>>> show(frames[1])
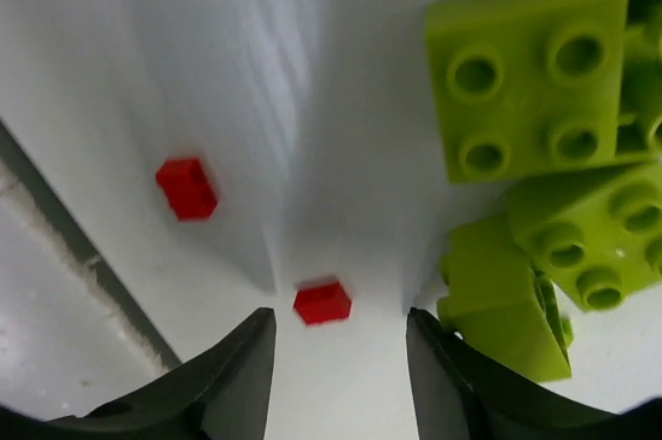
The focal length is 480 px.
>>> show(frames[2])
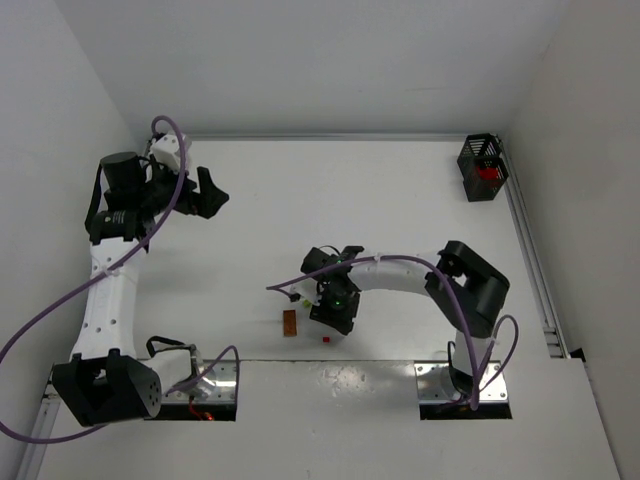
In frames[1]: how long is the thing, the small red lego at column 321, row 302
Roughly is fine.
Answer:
2cm
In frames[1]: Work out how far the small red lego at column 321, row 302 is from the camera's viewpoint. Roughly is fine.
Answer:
15cm
